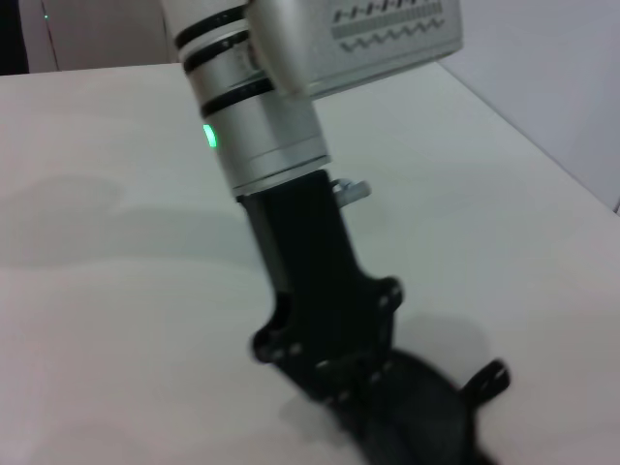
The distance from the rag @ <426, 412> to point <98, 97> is 51.2 cm.
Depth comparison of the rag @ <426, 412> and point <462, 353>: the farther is point <462, 353>.
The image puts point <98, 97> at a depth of 64.5 cm.
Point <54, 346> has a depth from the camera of 38.2 cm.
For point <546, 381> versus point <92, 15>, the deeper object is point <92, 15>.
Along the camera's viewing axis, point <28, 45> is 147.8 cm out.
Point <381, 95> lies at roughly 70.4 cm from the camera.
